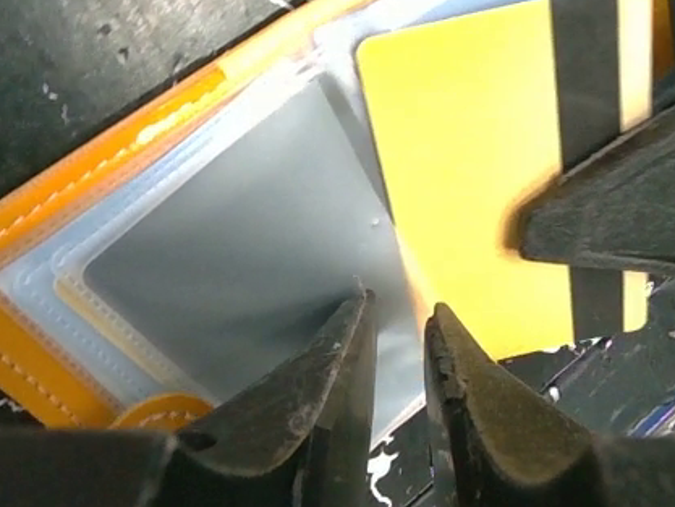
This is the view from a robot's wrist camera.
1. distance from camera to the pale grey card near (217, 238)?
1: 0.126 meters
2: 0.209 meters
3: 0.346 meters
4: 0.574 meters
1: 0.126 meters
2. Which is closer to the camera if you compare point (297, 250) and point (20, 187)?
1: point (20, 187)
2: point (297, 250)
1: point (20, 187)
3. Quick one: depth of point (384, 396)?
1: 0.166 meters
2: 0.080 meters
1: 0.166 meters
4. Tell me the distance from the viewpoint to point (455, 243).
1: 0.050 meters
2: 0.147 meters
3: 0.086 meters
2: 0.147 meters
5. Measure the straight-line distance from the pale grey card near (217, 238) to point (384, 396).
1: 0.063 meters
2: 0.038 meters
1: 0.063 meters
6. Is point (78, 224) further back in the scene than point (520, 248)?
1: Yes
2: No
2: No
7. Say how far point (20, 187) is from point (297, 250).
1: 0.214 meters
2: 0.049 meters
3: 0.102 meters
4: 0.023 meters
2: 0.049 meters
